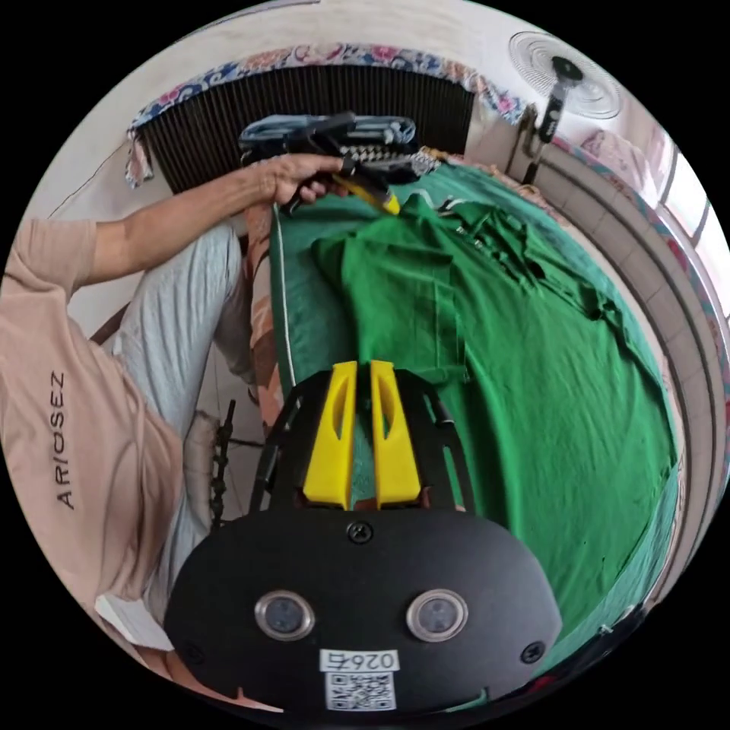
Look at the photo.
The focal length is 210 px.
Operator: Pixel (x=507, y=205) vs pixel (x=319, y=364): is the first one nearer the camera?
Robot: No
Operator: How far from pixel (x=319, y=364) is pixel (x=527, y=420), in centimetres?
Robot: Around 27.5 cm
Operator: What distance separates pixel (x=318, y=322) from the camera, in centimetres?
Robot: Around 28.1 cm
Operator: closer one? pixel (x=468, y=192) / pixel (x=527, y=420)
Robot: Pixel (x=527, y=420)
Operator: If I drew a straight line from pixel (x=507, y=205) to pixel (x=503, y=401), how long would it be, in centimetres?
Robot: Around 80.8 cm
